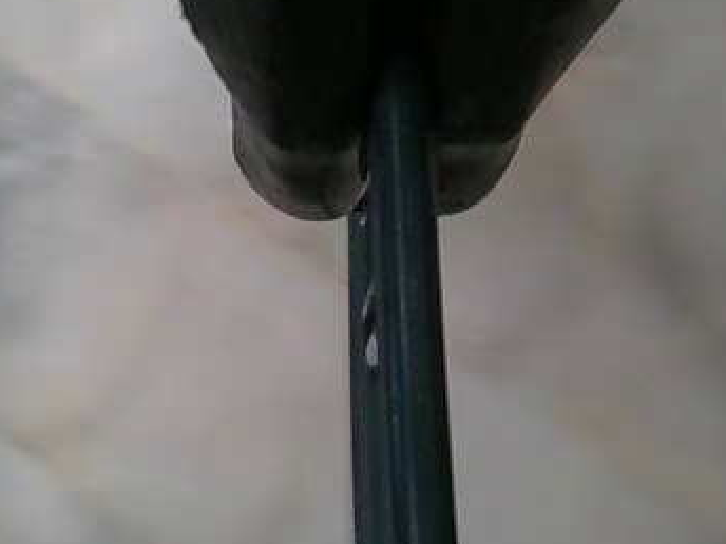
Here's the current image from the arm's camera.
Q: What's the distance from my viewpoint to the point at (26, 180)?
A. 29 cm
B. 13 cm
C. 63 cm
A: C. 63 cm
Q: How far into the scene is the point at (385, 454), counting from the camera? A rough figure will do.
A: 6 cm
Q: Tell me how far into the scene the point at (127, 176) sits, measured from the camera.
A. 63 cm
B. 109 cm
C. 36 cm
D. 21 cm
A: A. 63 cm
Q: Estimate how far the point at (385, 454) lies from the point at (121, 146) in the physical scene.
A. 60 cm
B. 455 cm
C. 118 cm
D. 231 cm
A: A. 60 cm
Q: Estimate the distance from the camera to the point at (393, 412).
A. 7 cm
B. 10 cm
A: A. 7 cm
